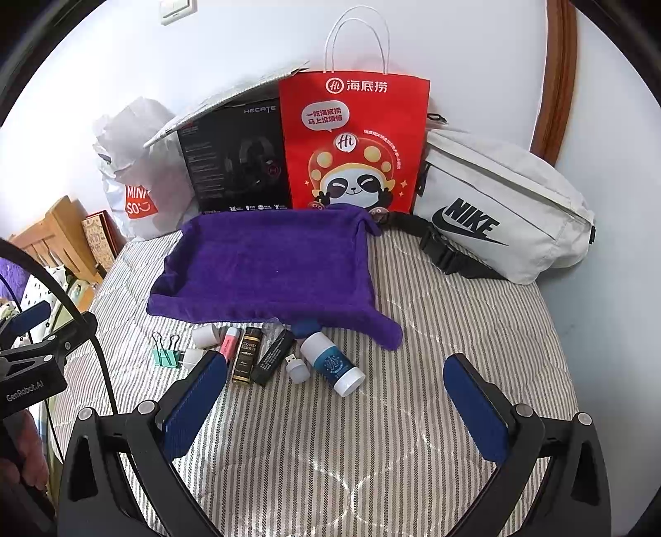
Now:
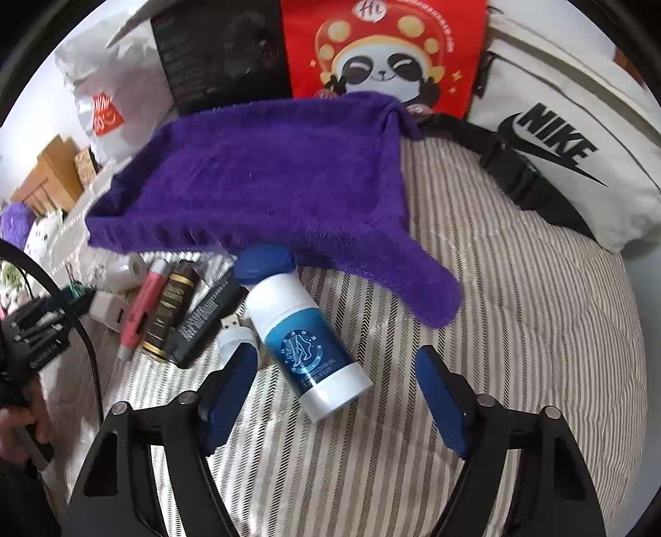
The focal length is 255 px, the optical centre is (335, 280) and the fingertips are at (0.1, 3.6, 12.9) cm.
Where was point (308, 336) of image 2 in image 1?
[336, 357]
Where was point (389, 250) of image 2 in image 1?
[365, 317]
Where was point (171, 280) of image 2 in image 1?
[245, 339]
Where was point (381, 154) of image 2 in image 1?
[356, 253]
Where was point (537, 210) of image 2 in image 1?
[458, 272]
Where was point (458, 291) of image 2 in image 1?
[402, 333]
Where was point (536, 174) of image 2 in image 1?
[454, 252]
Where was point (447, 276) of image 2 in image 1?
[396, 326]
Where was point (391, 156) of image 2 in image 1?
[361, 260]
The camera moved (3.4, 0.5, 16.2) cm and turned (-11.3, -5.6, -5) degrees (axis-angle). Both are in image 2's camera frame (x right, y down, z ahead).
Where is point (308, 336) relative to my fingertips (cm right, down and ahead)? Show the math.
In image 1: (336, 357)
Lens distortion: small
With the camera's turn undone = (336, 357) rotated by (11.3, 5.6, 5) degrees = (356, 306)
Parallax in x = 356 − 308 = 48 px
Pixels from centre = 356 − 335 = 21 px
Depth = (focal length × move right − pixels from centre × move ahead) / parallax = (255 × 3.4 − 21 × 16.2) / 48 = (867 − 340.2) / 48 = 526.8 / 48 = 11.0 cm
Right of the camera = (x − centre x) × depth / focal length = (308 − 335) × 11.0 / 255 = -1.2 cm
Down from the camera = (y − centre y) × depth / focal length = (336 − 280) × 11.0 / 255 = 2.4 cm
Offset = (right, down, depth) − fingertips = (-1.2, 2.4, 11.0) − (0.1, 3.6, 12.9) = (-1.3, -1.2, -1.9) cm
Between the fingers? maybe
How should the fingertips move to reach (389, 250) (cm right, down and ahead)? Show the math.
In image 1: (365, 317)
Lens distortion: small
With the camera's turn undone = (365, 317) rotated by (11.3, 5.6, 5) degrees = (389, 270)
Parallax in y = 270 − 250 = 20 px
Pixels from centre = 270 − 280 = -10 px
Depth = (focal length × move down − pixels from centre × move ahead) / parallax = (255 × 0.5 − (-10) × 16.2) / 20 = (127.5 − (-162)) / 20 = 289.5 / 20 = 14.5 cm
Right of the camera = (x − centre x) × depth / focal length = (389 − 335) × 14.5 / 255 = 3.1 cm
Down from the camera = (y − centre y) × depth / focal length = (250 − 280) × 14.5 / 255 = -1.7 cm
Offset = (right, down, depth) − fingertips = (3.1, -1.7, 14.5) − (0.1, 3.6, 12.9) = (3.0, -5.3, 1.6) cm
Between the fingers? no
